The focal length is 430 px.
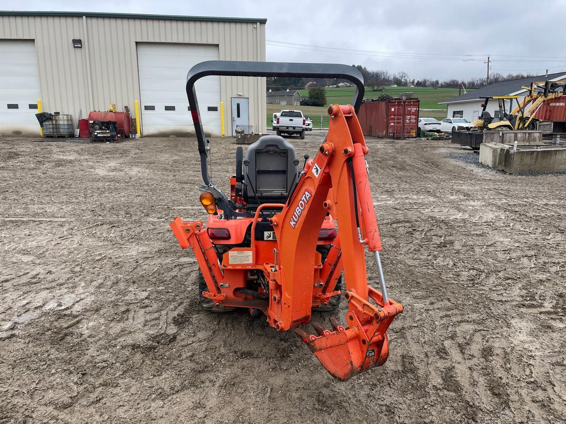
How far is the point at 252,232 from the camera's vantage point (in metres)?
3.69

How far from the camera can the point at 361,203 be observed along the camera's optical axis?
2.46 meters

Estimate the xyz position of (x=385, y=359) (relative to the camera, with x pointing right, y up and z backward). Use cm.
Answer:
(60, -86, -249)

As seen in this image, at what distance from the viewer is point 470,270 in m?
5.68

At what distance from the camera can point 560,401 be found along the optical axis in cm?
310

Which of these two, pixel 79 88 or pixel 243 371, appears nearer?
pixel 243 371

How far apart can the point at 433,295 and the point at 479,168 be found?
10.9 metres

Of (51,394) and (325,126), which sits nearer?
(51,394)

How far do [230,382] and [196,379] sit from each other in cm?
27

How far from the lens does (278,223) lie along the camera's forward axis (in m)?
3.23

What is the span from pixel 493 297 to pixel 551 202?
6.00 meters

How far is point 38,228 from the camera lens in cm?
715

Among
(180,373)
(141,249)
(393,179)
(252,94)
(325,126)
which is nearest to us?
(180,373)

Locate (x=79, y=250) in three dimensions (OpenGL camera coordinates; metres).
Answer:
(-2.94, -0.56, -6.17)

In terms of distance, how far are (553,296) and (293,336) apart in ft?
10.2

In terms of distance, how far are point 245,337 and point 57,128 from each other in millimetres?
19515

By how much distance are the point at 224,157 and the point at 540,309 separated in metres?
12.6

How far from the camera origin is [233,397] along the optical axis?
3111 millimetres

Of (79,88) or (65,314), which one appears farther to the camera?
(79,88)

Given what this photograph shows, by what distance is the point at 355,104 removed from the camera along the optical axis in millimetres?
3623

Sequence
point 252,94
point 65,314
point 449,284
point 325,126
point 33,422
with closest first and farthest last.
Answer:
point 33,422
point 65,314
point 449,284
point 252,94
point 325,126

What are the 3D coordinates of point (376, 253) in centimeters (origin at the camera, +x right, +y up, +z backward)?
(53, -23, -241)

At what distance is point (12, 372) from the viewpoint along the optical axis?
10.9ft
